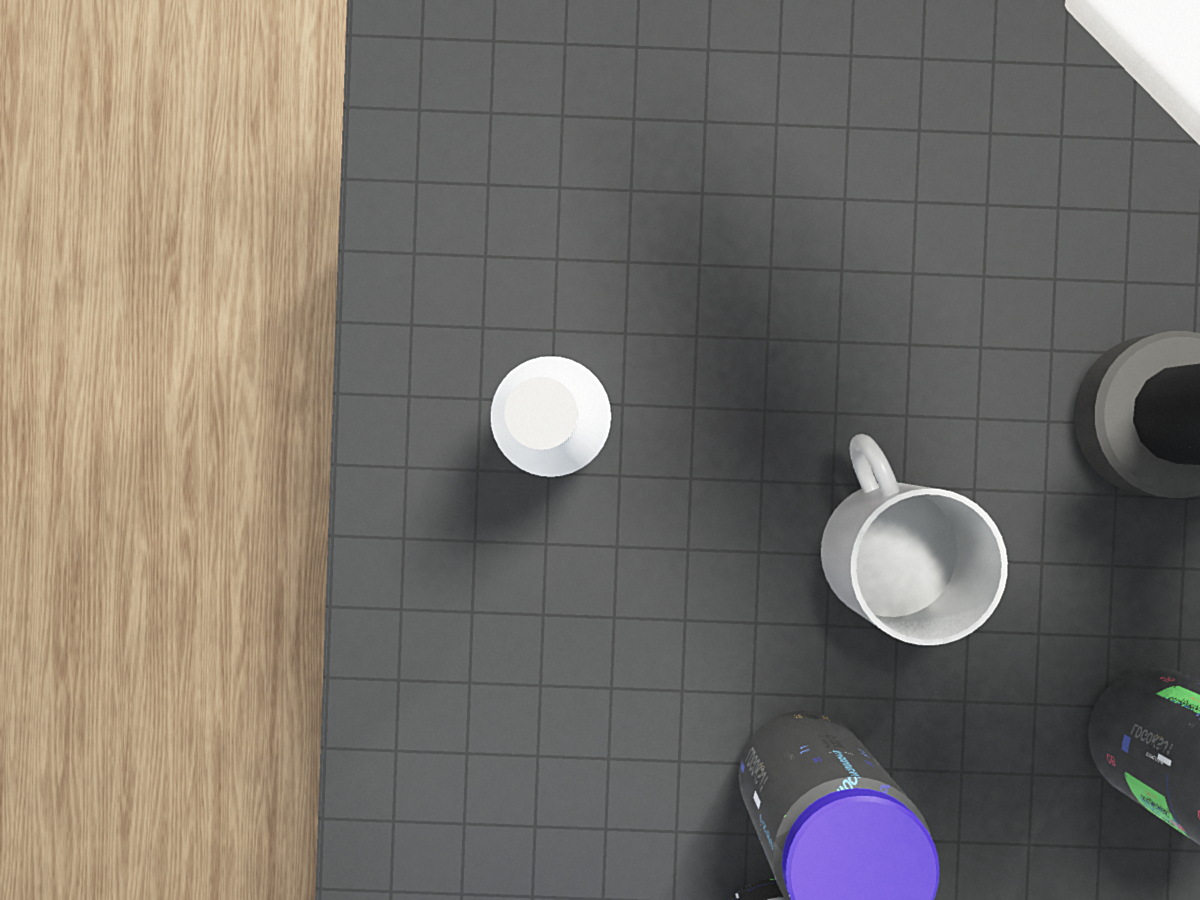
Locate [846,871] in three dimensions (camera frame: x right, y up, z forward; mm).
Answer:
(121, -207, 509)

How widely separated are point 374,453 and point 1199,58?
1.666 ft

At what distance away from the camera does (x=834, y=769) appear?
0.542 meters

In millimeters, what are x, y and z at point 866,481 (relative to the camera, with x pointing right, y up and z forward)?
(163, -19, 636)

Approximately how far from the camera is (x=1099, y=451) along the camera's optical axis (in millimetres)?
633

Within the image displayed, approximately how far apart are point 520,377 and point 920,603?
0.316m

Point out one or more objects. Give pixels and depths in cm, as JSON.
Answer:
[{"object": "jar", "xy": [833, 815], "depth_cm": 50.9}]

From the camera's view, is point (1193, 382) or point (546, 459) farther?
point (1193, 382)

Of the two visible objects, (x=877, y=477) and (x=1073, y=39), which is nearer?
(x=877, y=477)

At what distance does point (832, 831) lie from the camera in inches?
20.03

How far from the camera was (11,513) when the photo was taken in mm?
1518

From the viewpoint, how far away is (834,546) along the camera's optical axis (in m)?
0.625

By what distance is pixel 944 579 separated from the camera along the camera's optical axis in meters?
0.657

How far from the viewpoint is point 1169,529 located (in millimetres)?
661

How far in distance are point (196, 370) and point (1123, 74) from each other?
1.265 metres

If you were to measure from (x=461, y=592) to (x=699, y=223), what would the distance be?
0.278 metres

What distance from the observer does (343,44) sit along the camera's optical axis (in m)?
1.510

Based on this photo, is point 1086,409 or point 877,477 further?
point 1086,409
